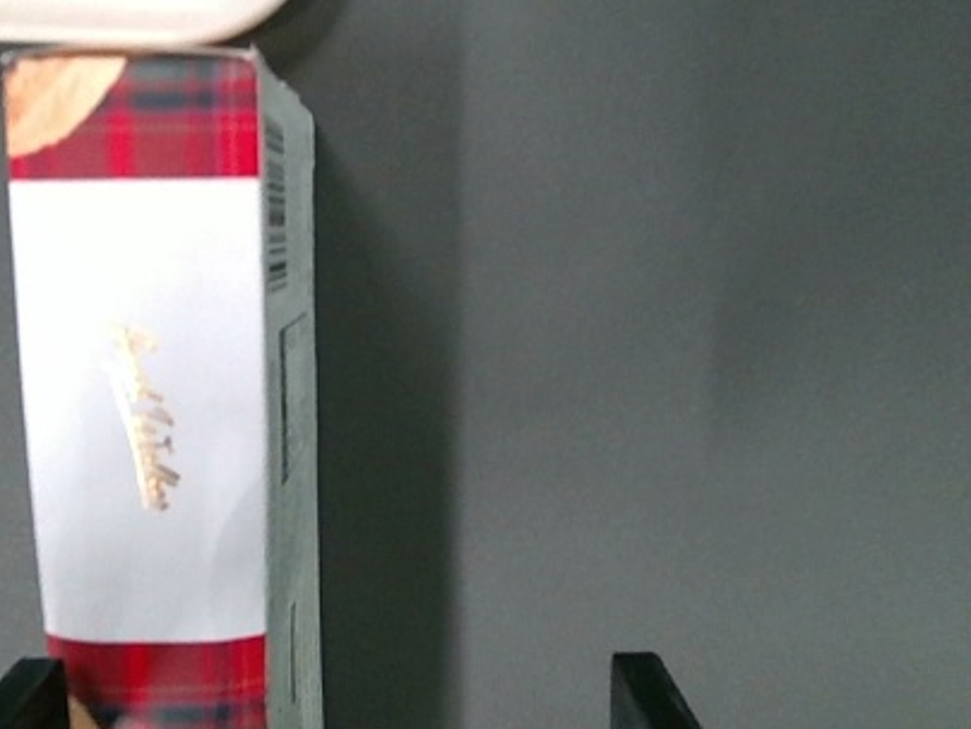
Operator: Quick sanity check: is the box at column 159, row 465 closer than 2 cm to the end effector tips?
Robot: no
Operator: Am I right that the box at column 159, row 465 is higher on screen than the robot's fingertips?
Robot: yes
